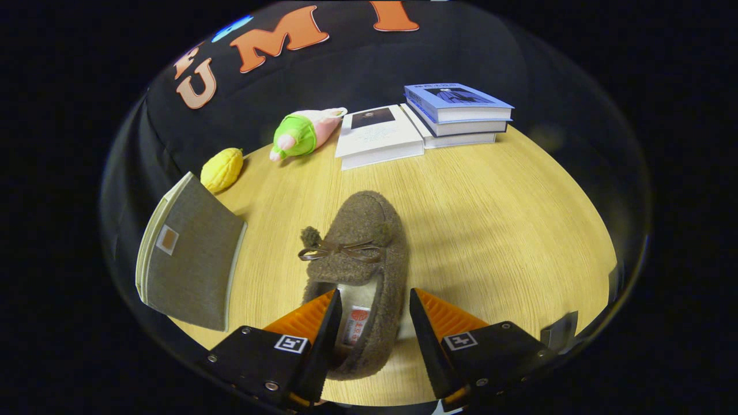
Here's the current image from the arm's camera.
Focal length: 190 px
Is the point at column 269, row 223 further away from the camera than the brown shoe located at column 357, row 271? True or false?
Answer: True
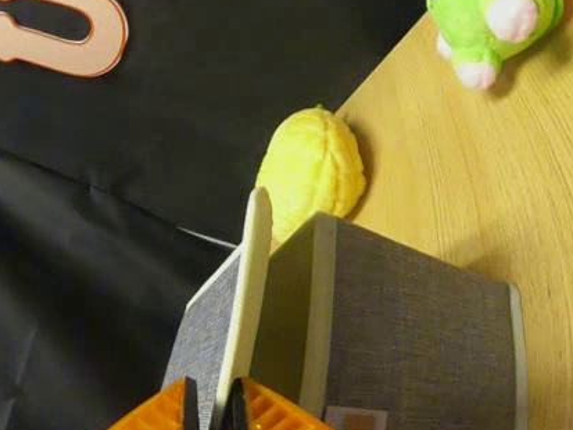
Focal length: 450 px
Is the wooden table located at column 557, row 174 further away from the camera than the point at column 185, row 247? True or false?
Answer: False
